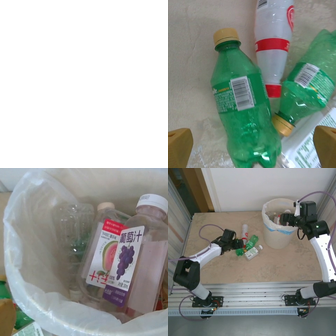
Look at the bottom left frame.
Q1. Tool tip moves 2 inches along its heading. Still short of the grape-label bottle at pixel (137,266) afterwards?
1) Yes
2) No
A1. 1

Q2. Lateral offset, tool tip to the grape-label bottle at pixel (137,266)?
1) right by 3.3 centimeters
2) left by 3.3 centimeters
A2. 1

